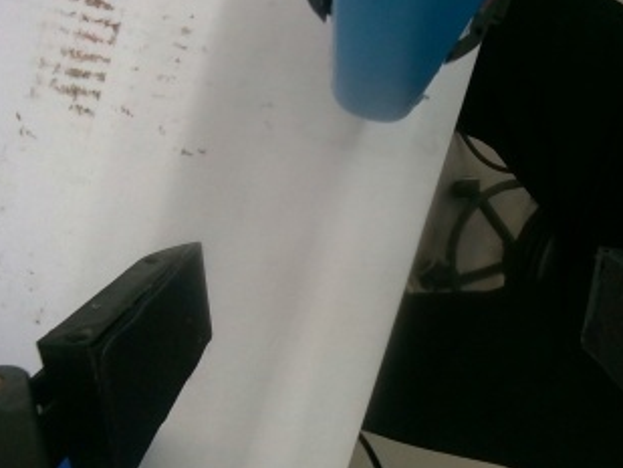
Query: Estimate depth: point x=156, y=196.
Result: I'd say 39cm.
Query: For this image, determine the depth of point x=49, y=89.
Result: Around 38cm.
Query: How far into the scene is point x=472, y=261, counting from the camera?
Result: Maybe 111cm.
Query: Say how far point x=472, y=261 is from point x=49, y=89.
Result: 98cm
